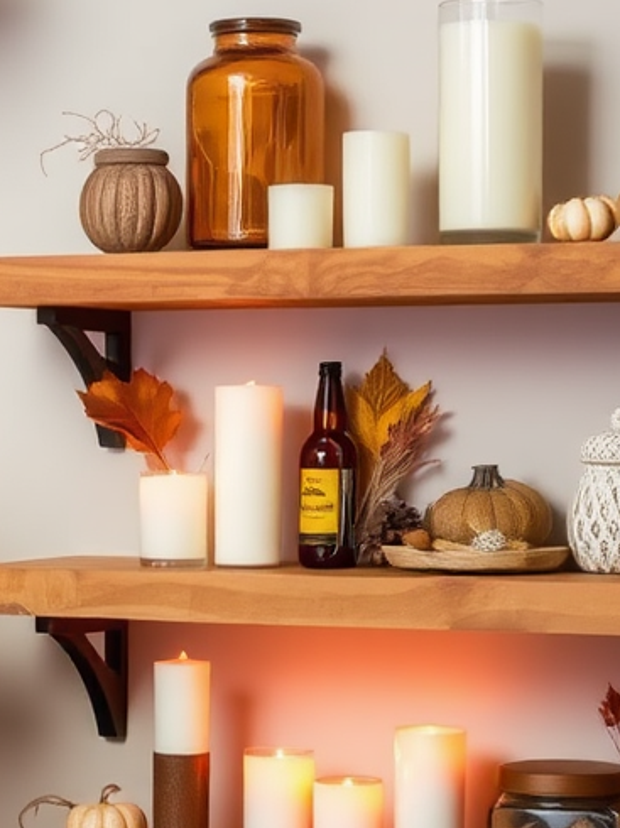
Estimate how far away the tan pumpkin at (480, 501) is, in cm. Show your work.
Opposite edges: (424, 513), (552, 515)
True size ≈ 12.8 cm
Size in the image = √((552 - 424)² + (515 - 513)²) = 128 px
Focal length ≈ 2570 px
Depth = focal length × true size / size in the image = 2570 × 12.8 / 128 = 257.0 cm
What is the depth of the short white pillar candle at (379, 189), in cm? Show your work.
Opposite edges: (375, 130), (375, 246)
True size ≈ 11.6 cm
Size in the image = 246 - 130 = 116 px
Depth = focal length × true size / size in the image = 2570 × 11.6 / 116 = 257.0 cm
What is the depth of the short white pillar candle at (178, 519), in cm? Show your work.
Opposite edges: (174, 471), (174, 566)
True size ≈ 10.0 cm
Size in the image = 566 - 471 = 95 px
Depth = focal length × true size / size in the image = 2570 × 10.0 / 95 = 270.5 cm
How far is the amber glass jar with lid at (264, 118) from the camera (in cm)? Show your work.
Opposite edges: (254, 16), (254, 247)
True size ≈ 24.1 cm
Size in the image = 247 - 16 = 231 px
Depth = focal length × true size / size in the image = 2570 × 24.1 / 231 = 268.1 cm
